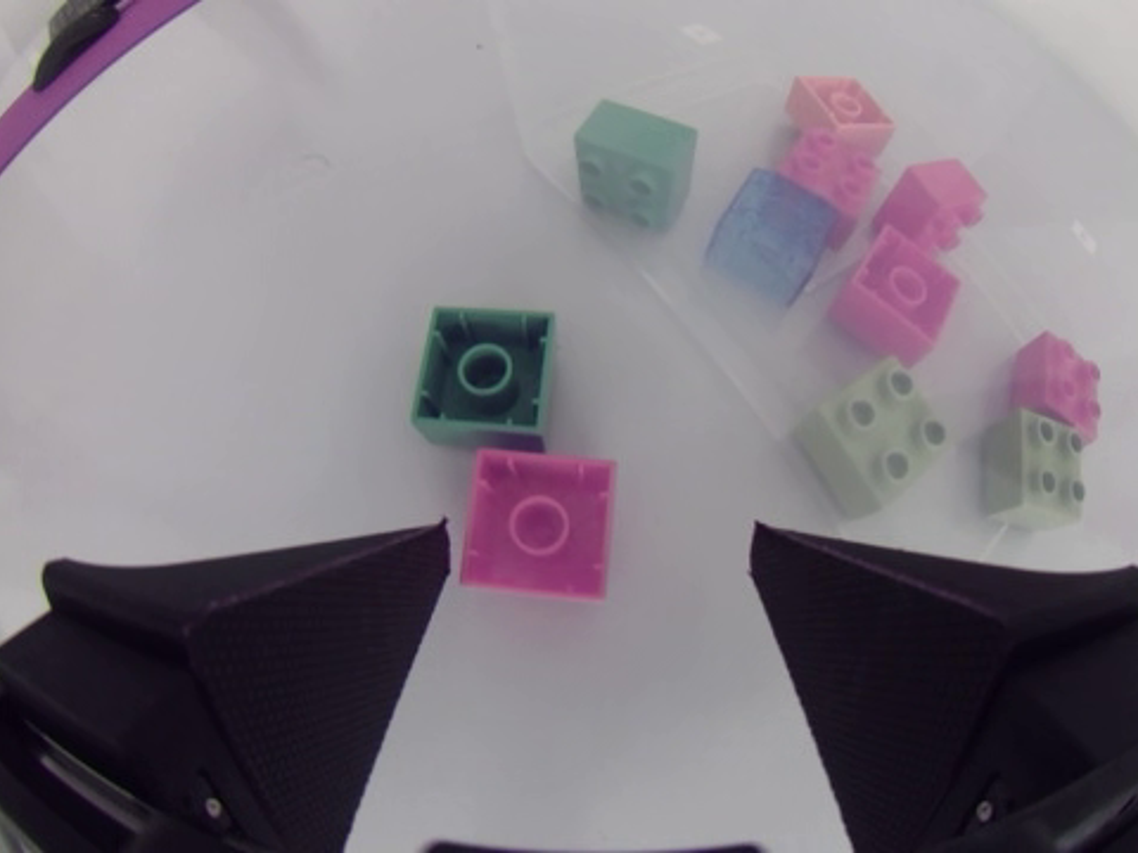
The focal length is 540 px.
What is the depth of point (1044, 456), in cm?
12.5
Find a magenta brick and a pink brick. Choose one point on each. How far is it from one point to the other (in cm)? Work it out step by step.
Magenta brick: pixel (826, 164), depth: about 15.9 cm
Pink brick: pixel (541, 496), depth: about 11.8 cm
Gap across the image: about 13.4 cm
Depth gap = 15.9 - 11.8 = 4.1 cm
Straight-line distance = sqrt(gap across the image^2 + depth gap^2) = sqrt(13.4^2 + 4.1^2) = 14.0 cm
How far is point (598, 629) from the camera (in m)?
0.126
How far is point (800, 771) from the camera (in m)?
0.112
